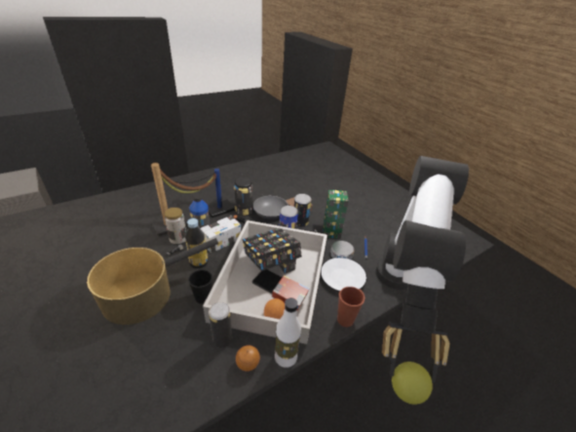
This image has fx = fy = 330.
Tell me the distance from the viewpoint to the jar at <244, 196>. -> 1.31 m
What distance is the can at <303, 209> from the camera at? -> 1.28 m
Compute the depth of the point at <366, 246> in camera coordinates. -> 1.25 m
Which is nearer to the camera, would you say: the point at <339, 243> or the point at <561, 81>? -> the point at <339, 243>
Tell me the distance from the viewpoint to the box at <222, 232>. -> 1.17 m
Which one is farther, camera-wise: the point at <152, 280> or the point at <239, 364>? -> the point at <152, 280>
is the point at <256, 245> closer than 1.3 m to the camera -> yes
